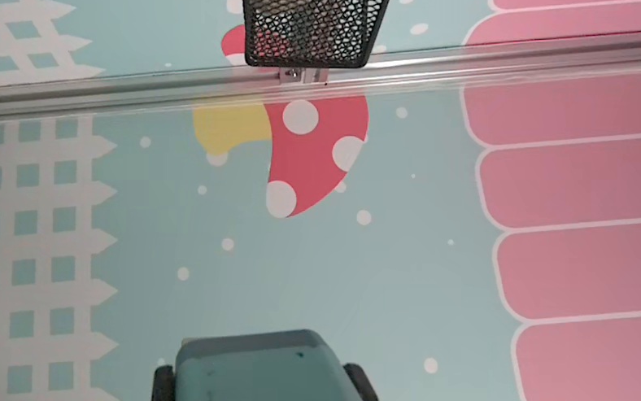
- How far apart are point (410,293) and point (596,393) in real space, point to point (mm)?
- Around 224mm.
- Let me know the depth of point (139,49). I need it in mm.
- Around 645mm.
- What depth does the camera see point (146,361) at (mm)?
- Around 621mm.
